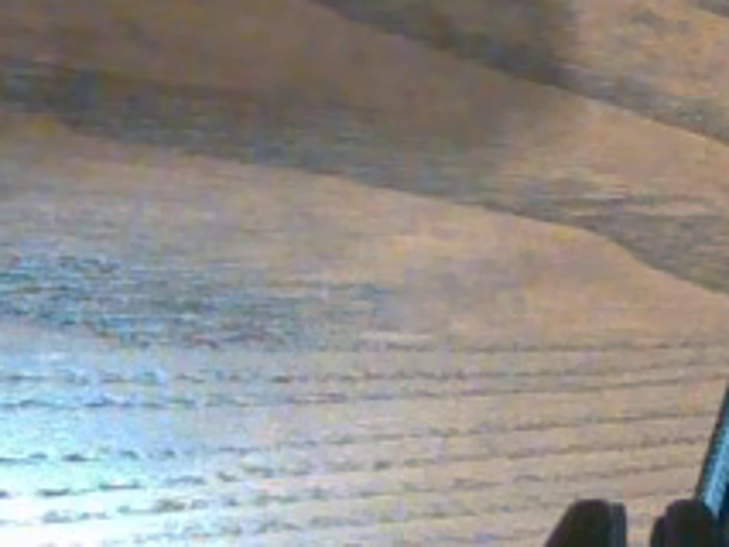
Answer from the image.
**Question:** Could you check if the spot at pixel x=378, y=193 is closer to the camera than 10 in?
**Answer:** Yes.

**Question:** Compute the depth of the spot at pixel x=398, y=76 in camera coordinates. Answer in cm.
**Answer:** It's 11.3 cm away.

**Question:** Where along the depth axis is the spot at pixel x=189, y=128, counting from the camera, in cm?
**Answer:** It's about 10.9 cm away.

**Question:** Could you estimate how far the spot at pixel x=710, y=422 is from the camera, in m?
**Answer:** 0.149 m, roughly.

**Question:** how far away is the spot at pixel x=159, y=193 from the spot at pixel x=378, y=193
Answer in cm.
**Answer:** Somewhere around 2.1 cm.

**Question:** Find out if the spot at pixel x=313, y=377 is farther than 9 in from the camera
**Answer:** No.

